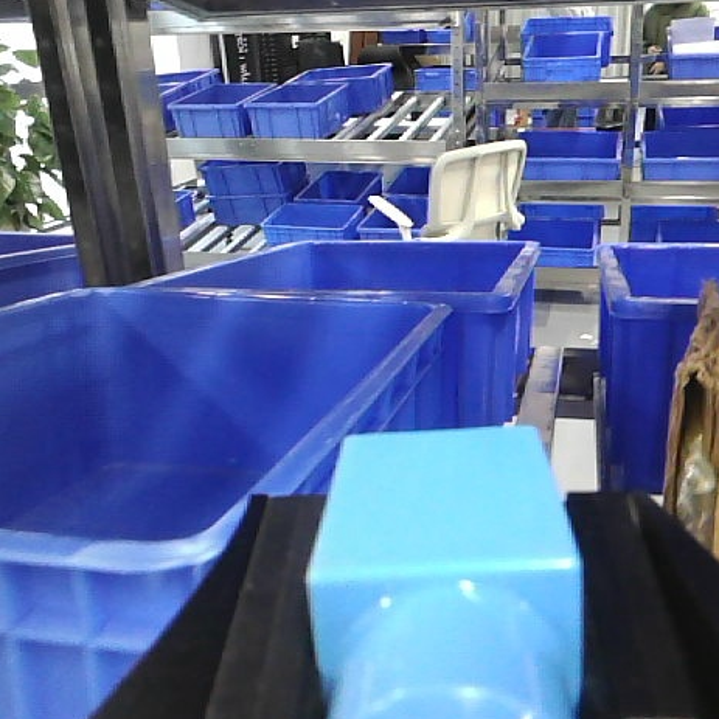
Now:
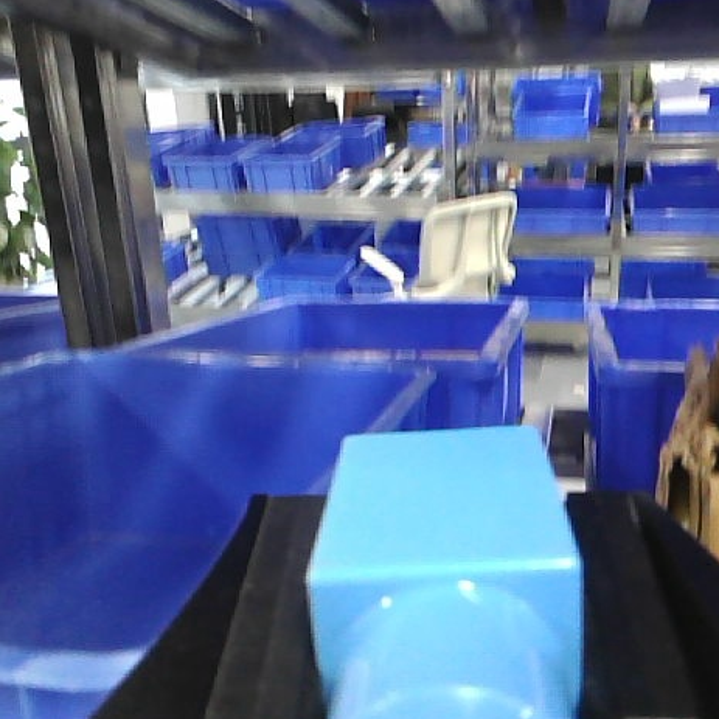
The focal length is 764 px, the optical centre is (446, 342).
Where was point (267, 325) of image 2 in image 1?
[280, 264]
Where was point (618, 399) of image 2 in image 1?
[631, 331]
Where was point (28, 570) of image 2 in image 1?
[57, 496]
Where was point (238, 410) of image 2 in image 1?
[256, 344]
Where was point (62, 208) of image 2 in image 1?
[75, 149]
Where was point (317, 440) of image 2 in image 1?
[334, 374]
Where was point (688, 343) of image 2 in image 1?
[701, 280]
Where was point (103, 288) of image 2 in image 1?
[117, 227]
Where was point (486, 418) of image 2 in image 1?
[500, 353]
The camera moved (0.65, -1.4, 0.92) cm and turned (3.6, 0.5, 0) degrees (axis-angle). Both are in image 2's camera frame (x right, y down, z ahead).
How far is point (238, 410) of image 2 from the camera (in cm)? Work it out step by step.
In image 1: (256, 344)
Lens distortion: small
Corrected for the turn = (256, 344) rotated by (-3.6, -0.5, 0) degrees = (248, 392)
Shift in y = 392 − 410 = -18 px
Pixels from centre = 392 − 342 = 50 px
Depth = (focal length × move down − pixels from centre × move ahead) / shift = (764 × (-1.4) − 50 × 0.92) / (-18) = (-1069.6 − 46) / (-18) = -1115.6 / (-18) = 62.0 cm
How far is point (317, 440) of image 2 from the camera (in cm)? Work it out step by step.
In image 1: (334, 374)
Lens distortion: small
Corrected for the turn = (334, 374) rotated by (-3.6, -0.5, 0) degrees = (327, 422)
Shift in y = 422 − 440 = -18 px
Pixels from centre = 422 − 342 = 80 px
Depth = (focal length × move down − pixels from centre × move ahead) / shift = (764 × (-1.4) − 80 × 0.92) / (-18) = (-1069.6 − 73.6) / (-18) = -1143.2 / (-18) = 63.5 cm
